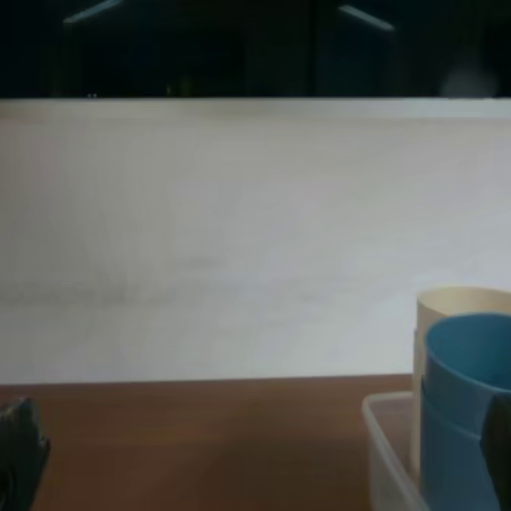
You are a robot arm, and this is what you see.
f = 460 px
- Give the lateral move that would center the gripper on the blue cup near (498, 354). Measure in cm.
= 14.7 to the right
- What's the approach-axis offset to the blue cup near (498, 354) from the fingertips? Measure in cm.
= 16.4
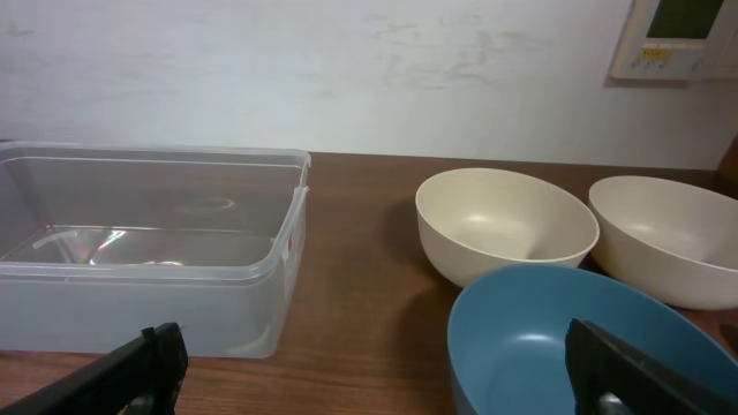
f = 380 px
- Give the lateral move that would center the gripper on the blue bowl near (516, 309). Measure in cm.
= 11.5 to the right
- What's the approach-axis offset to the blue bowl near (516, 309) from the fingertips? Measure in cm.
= 15.7
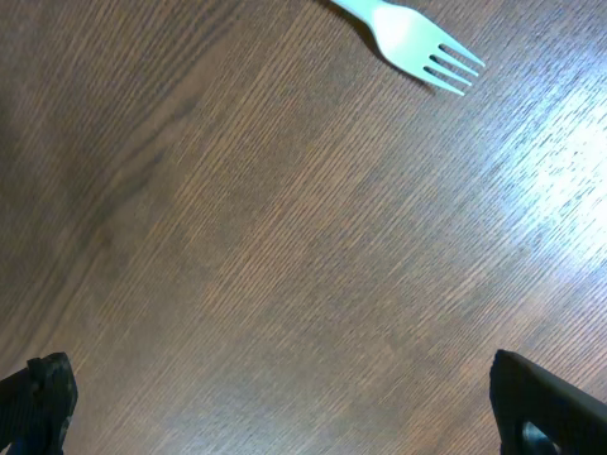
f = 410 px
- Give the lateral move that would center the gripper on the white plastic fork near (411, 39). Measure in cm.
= 6.9 to the right
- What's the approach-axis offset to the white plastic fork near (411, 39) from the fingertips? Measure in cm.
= 15.4
